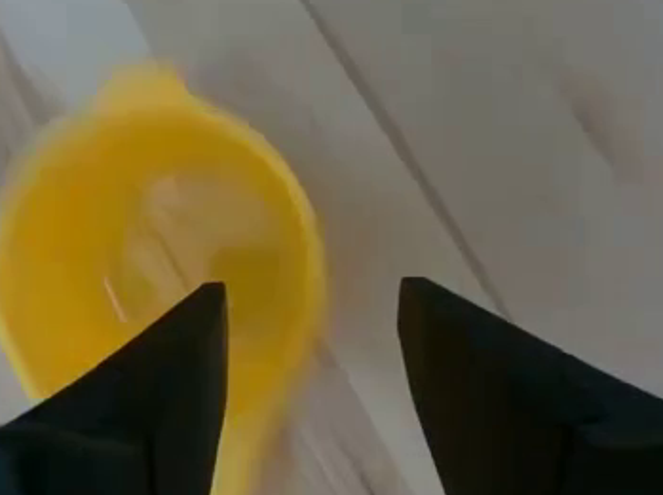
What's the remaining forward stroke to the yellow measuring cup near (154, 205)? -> 2.8 in
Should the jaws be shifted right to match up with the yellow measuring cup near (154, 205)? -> No
